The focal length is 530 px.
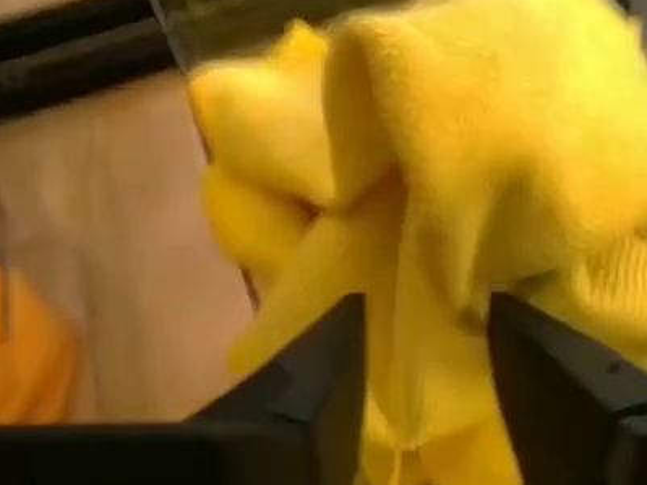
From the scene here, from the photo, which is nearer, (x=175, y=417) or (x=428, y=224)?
(x=428, y=224)

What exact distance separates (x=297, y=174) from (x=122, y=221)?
0.180 meters

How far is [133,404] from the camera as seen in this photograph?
9.14 inches

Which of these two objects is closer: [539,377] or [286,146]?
[539,377]

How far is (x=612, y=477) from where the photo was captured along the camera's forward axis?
0.057m

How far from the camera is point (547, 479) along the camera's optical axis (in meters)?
0.075

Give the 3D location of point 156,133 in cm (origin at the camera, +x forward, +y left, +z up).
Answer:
(31.1, 9.4, 6.2)

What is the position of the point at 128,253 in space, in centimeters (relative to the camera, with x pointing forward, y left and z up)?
(27.1, 9.4, -0.5)

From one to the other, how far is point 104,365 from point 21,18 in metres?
0.243

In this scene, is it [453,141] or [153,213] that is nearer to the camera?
[453,141]

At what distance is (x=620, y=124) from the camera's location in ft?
0.363

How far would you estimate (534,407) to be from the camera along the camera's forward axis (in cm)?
7.8

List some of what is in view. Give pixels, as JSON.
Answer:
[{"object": "yellow towel", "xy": [487, 210]}]

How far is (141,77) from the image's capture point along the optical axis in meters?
0.337

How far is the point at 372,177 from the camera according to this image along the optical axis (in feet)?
0.387

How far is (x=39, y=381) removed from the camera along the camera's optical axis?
0.228 m

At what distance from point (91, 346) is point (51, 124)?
0.150 metres
